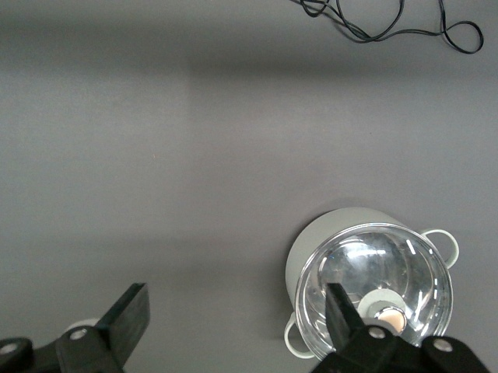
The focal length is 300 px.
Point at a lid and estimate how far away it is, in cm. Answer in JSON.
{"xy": [393, 275], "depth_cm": 53.5}
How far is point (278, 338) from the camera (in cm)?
60.1
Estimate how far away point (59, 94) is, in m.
0.552
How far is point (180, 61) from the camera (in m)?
0.546
